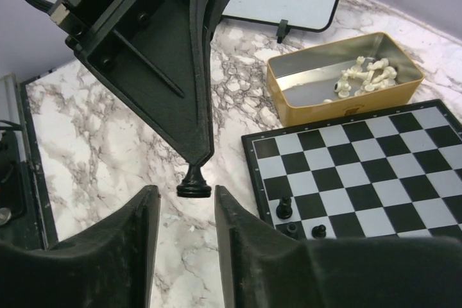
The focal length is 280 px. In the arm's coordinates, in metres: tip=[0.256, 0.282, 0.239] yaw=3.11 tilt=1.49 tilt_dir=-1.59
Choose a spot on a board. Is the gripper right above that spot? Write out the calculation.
Board: at (371, 160)
Spot straight below the gripper: (186, 190)
Gap right in the picture ≈ 0.203 m
Gap up in the picture ≈ 0.129 m
Picture right, in the arm's axes = (cos(yaw), sin(yaw)) = (cos(3.11), sin(3.11)) = (-1.000, 0.032)
Picture up, in the arm's axes = (-sin(yaw), cos(yaw)) = (-0.032, -1.000)
Move = gap right * picture right + gap up * picture up = 0.203 * (-1.000, 0.032) + 0.129 * (-0.032, -1.000) = (-0.207, -0.123) m
New position = tip + move = (0.256, 0.282) + (-0.207, -0.123) = (0.049, 0.159) m
Length of the move = sqrt((-0.207)^2 + (-0.123)^2) = 0.241 m
Lined up (within 0.02 m)? 0.241 >= 0.02, so no
